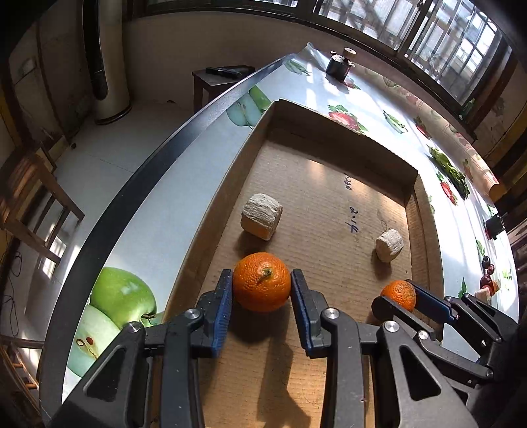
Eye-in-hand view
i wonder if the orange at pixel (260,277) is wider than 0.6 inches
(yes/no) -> yes
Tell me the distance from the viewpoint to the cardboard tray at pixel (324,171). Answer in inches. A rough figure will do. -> about 8 inches
